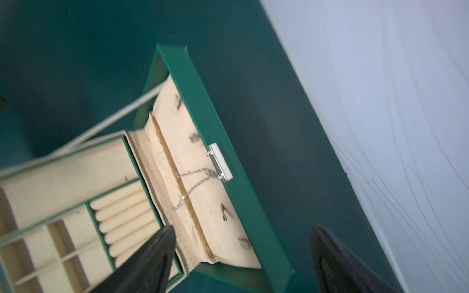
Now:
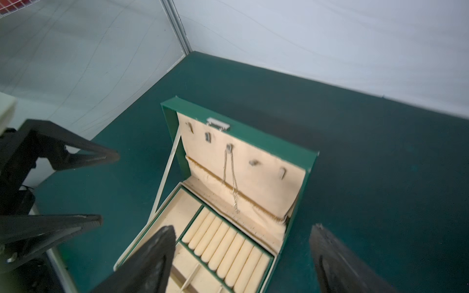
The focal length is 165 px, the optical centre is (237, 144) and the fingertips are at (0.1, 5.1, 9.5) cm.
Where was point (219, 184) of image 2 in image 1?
[171, 174]
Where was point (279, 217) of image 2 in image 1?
[210, 251]
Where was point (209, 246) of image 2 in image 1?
[121, 228]
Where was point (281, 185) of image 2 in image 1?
[234, 243]
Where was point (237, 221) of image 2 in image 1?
[167, 219]
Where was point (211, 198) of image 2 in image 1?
[153, 175]
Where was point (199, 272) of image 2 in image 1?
[93, 248]
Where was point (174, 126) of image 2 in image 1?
[158, 77]
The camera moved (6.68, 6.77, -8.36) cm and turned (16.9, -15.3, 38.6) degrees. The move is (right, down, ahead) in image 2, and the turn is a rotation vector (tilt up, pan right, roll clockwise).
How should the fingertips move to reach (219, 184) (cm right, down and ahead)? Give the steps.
Same point in image 1: (171, 174)
Lens distortion: small
With the camera's turn undone = (171, 174) rotated by (-16.9, 15.3, -38.6) degrees = (262, 247)
Shift in y = 247 - 184 = 63 px
Pixels from centre = 247 - 144 = 103 px
Depth = (focal length · move down - pixels from centre · move ahead) / shift = (165 · 6.77 - 103 · (-8.36)) / 63 = (1117.05 - (-861.08)) / 63 = 1978.13 / 63 = 31.4 cm
Right of the camera ≈ -3.4 cm
Down from the camera ≈ 7.1 cm
Offset = (right, down, depth) - fingertips = (-3.4, 7.1, 31.4) - (0.1, 5.1, 9.5) = (-3.5, 2.0, 21.9) cm
Would the fingertips close on that exact spot? no
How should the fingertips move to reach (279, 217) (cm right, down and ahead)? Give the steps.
Same point in image 1: (210, 251)
Lens distortion: small
With the camera's turn undone = (210, 251) rotated by (-16.9, 15.3, -38.6) degrees = (370, 320)
Shift in y = 320 - 217 = 103 px
Pixels from centre = 320 - 144 = 176 px
Depth = (focal length · move down - pixels from centre · move ahead) / shift = (165 · 6.77 - 176 · (-8.36)) / 103 = (1117.05 - (-1471.36)) / 103 = 2588.41 / 103 = 25.1 cm
Right of the camera ≈ 6.3 cm
Down from the camera ≈ 10.4 cm
Offset = (right, down, depth) - fingertips = (6.3, 10.4, 25.1) - (0.1, 5.1, 9.5) = (6.2, 5.3, 15.6) cm
Would the fingertips close on that exact spot? no
